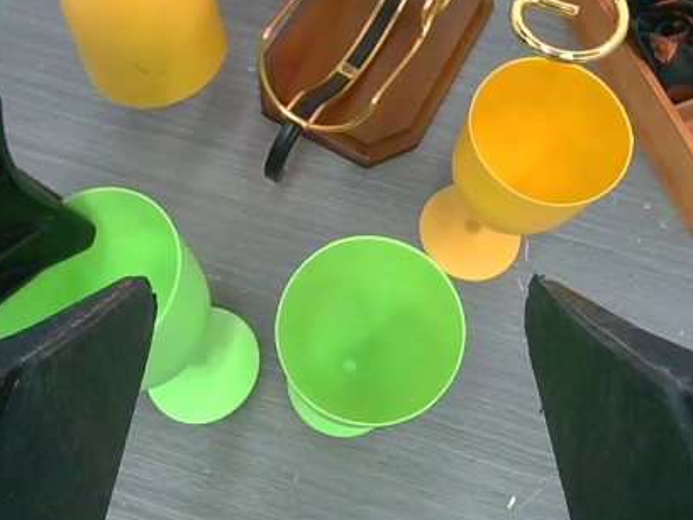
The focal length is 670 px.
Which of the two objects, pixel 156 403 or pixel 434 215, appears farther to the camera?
pixel 434 215

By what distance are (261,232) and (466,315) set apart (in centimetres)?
15.5

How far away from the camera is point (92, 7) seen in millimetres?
312

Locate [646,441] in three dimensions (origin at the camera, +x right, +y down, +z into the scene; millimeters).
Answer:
(41, 25, 93)

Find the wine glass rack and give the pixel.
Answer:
(373, 55)

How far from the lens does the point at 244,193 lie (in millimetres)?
480

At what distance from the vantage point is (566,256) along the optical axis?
483 mm

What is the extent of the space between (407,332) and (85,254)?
164 millimetres

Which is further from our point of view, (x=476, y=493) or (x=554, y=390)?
(x=476, y=493)

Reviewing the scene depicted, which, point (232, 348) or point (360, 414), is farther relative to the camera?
point (232, 348)

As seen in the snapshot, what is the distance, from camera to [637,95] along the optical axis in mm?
495

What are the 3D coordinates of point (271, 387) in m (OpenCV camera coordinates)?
(-0.049, 0.082, 0.442)

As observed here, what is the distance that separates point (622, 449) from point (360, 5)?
1.567ft

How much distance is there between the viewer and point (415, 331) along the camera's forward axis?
34.2 centimetres

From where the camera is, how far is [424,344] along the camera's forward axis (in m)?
0.33

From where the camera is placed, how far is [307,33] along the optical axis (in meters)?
0.51

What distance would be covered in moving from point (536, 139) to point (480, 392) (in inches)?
6.76

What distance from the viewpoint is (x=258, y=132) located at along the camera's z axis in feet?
1.62
